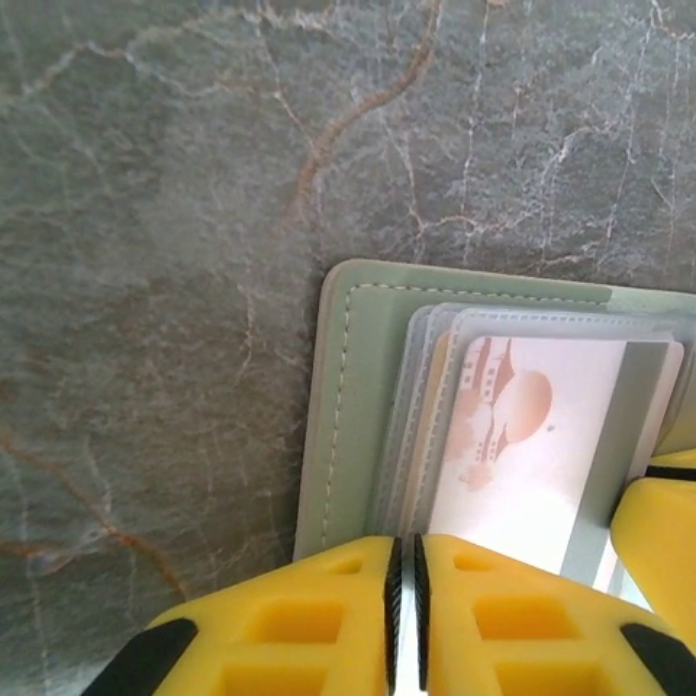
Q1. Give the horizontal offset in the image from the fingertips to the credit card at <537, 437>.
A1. right 2.3 centimeters

